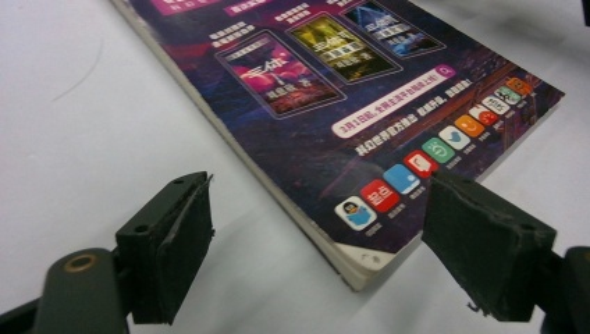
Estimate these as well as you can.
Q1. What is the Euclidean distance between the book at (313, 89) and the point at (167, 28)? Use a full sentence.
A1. Between the book at (313, 89) and the point at (167, 28), the distance is 9.1cm.

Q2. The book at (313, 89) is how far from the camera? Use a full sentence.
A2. The book at (313, 89) lies at roughly 15.8cm from the camera.

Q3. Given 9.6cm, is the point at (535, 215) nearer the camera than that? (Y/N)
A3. N

